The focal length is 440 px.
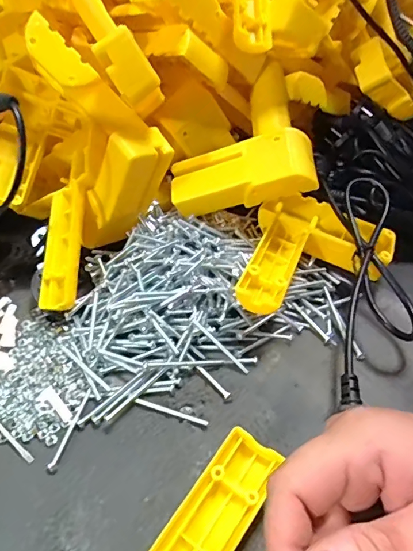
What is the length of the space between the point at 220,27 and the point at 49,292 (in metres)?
0.24

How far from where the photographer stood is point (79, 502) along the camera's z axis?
25.4 cm

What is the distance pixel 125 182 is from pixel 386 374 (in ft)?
0.79

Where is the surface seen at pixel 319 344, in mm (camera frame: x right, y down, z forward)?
(88, 54, 344)

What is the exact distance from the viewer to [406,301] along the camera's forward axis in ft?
1.08

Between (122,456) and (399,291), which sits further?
(399,291)

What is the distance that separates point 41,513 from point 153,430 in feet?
0.25

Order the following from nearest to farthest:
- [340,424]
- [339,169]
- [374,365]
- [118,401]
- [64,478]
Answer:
[340,424] → [64,478] → [118,401] → [374,365] → [339,169]

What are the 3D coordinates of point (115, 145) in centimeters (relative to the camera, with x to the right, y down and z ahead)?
(-6.4, -9.0, 30.6)

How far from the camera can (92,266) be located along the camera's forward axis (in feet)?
1.15

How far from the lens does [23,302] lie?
0.36 metres

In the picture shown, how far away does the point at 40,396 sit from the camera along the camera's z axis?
0.30 metres

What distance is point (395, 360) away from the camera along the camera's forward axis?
33.6 centimetres

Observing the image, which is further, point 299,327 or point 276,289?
point 299,327

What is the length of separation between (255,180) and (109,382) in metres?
0.18

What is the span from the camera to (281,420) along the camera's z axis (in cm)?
29.5

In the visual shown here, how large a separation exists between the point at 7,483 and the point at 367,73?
0.43 meters

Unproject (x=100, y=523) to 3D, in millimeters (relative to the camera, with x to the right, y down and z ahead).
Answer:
(-60, 139, 248)

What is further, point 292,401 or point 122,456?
point 292,401

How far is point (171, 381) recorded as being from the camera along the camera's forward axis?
0.30 metres

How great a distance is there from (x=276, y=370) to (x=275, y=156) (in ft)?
0.53

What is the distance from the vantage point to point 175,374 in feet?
1.01

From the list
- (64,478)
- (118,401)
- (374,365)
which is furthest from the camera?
(374,365)
